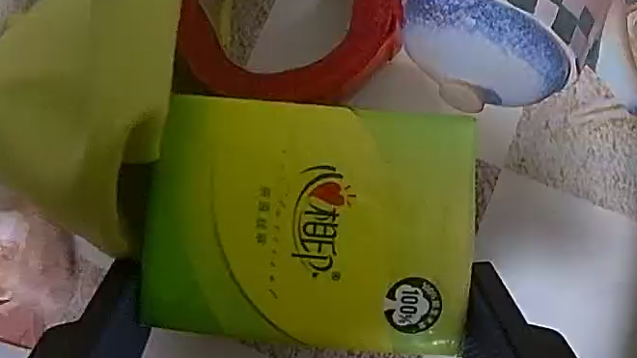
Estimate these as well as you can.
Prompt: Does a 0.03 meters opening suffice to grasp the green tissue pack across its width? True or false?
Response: false

